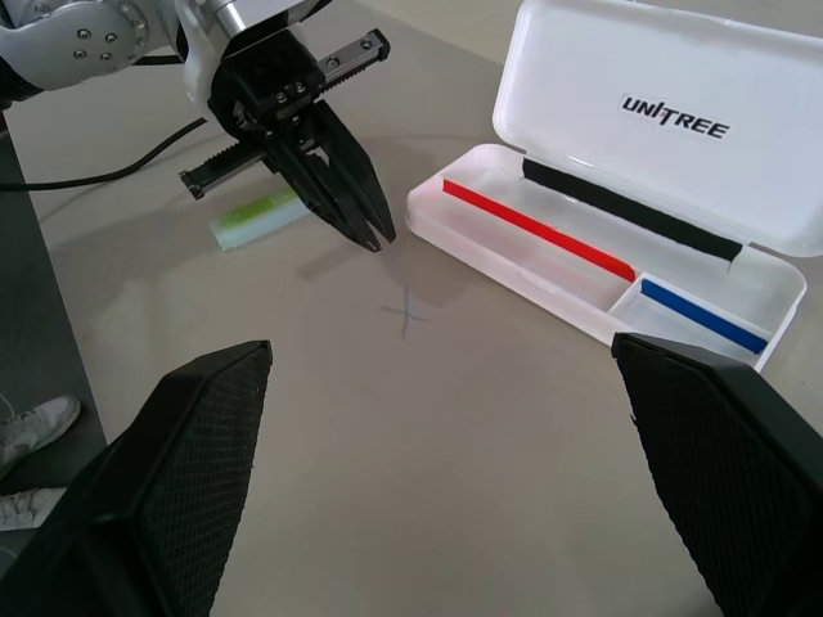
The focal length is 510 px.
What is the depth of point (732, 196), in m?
0.242
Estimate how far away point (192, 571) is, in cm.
6.5
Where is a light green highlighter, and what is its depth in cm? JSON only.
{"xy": [261, 217], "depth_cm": 33.7}
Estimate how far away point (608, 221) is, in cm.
29.7
